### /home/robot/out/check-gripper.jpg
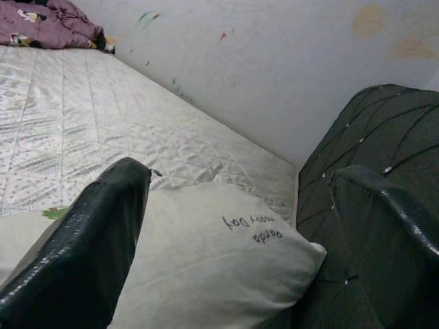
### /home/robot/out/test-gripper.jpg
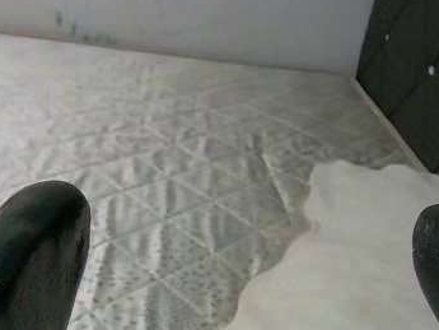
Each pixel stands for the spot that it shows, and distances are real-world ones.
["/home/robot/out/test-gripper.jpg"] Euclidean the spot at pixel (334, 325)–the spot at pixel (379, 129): 83.2 centimeters
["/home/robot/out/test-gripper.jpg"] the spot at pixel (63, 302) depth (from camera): 9.0 centimeters
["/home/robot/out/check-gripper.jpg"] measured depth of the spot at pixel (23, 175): 57.7 centimeters
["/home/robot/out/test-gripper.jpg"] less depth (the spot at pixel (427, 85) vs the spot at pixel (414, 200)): the spot at pixel (414, 200)
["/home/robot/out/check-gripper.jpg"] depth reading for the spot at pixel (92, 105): 96.5 centimeters
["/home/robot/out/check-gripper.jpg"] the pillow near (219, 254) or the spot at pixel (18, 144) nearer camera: the pillow near (219, 254)
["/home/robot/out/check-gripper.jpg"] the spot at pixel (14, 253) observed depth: 32.3 centimeters
